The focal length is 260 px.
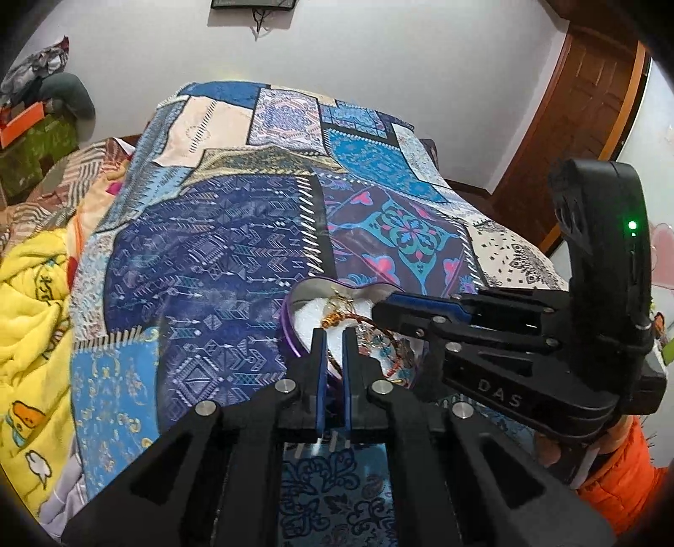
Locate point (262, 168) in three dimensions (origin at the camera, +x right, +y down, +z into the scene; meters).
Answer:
(-0.092, -0.125, 0.287)

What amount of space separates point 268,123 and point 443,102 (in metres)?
1.388

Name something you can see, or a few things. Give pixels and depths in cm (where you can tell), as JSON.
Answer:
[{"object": "orange sleeve", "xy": [619, 476]}, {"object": "yellow blanket", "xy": [30, 320]}, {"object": "box", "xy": [291, 333], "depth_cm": 14.5}]

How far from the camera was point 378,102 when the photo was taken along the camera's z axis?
1.278 m

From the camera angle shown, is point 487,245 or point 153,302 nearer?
point 153,302

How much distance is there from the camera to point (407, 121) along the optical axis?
4.634 feet

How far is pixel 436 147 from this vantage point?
1605 mm

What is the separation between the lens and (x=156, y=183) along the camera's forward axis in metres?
0.261

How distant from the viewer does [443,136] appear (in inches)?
60.57

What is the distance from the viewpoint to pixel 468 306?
0.148 metres

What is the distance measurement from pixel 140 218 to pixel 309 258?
0.600 feet

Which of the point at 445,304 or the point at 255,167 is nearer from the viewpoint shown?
the point at 445,304

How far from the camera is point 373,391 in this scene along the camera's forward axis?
0.247 feet

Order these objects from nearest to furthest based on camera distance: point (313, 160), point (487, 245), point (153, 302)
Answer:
point (153, 302) → point (487, 245) → point (313, 160)

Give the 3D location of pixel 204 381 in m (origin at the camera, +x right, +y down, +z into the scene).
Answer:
(-0.082, 0.067, 0.133)

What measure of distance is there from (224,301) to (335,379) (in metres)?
0.098

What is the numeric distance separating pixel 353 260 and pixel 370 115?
2.139 feet

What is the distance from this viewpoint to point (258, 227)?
22.5 centimetres
